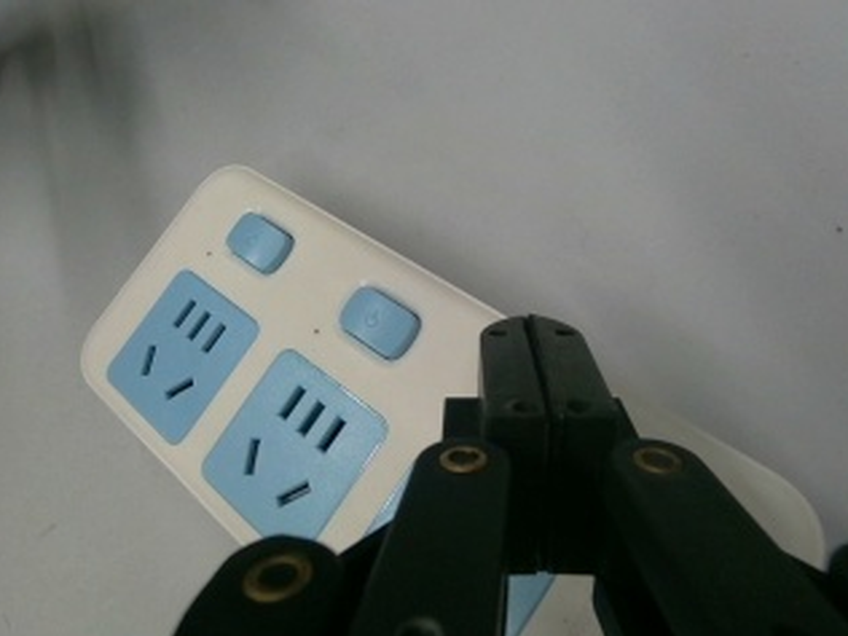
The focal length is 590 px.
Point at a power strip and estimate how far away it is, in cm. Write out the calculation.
Position in the image: (280, 355)
Opposite edges: (190, 491), (372, 241)
Size in the image = √((372 - 190)² + (491 - 241)²) = 309 px
Real size ≈ 6.9 cm
Distance from the camera = focal length · real size / size in the image = 590 · 6.9 / 309 = 13.2 cm
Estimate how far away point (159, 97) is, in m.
0.225
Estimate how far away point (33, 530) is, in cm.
17.7
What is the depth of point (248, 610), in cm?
5.0
